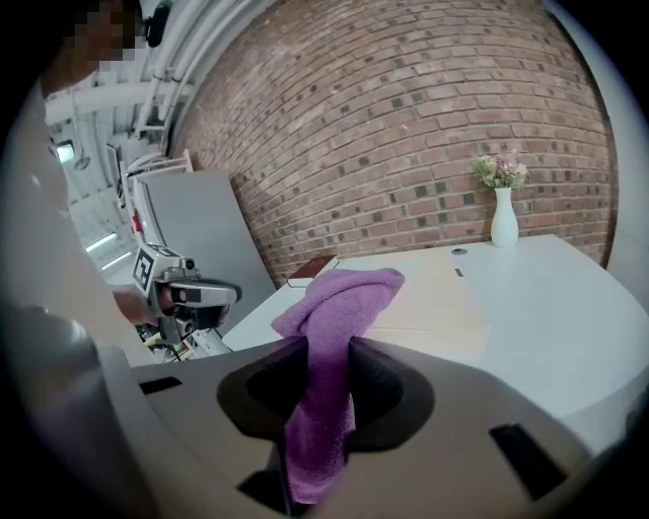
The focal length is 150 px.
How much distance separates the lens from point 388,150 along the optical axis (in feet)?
1.619

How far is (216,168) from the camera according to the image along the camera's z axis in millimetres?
963

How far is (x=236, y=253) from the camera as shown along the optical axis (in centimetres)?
88.0

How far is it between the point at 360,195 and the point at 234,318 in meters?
0.965

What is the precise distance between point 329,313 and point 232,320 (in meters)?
0.954

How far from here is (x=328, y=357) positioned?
0.300ft

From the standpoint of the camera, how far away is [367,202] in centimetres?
62.5

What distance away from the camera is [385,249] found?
680 mm

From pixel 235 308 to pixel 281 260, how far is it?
0.434 meters

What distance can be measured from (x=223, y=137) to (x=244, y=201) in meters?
0.533

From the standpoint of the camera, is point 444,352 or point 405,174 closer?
point 444,352

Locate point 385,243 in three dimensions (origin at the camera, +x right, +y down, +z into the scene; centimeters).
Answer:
(27.2, -8.0, 66.8)

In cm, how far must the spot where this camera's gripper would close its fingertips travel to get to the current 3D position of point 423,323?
31.5

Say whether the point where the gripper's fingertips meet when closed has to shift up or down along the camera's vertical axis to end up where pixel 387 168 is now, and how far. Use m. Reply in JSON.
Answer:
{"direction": "up", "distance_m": 0.421}

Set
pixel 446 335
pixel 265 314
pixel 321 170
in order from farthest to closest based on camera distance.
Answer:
pixel 321 170, pixel 265 314, pixel 446 335

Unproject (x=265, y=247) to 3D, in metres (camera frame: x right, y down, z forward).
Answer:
(-0.443, -0.098, 1.064)

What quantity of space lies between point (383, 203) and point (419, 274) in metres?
0.325

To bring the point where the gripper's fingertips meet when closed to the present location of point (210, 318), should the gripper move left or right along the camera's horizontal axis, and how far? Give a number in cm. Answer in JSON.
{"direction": "left", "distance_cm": 18.6}

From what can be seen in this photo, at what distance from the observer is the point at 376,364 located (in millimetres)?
69

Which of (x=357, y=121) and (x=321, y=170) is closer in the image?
(x=357, y=121)

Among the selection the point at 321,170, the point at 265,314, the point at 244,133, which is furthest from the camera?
the point at 244,133

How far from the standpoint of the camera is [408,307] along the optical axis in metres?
0.362

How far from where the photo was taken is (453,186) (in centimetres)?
44.0

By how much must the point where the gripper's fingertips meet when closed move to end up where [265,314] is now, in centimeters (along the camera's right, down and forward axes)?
(-22.8, 15.3, 44.1)

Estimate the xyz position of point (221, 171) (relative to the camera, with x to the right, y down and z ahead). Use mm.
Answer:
(-688, -590, 806)

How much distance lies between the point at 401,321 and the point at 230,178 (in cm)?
130.5

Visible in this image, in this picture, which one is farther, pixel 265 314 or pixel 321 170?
pixel 321 170
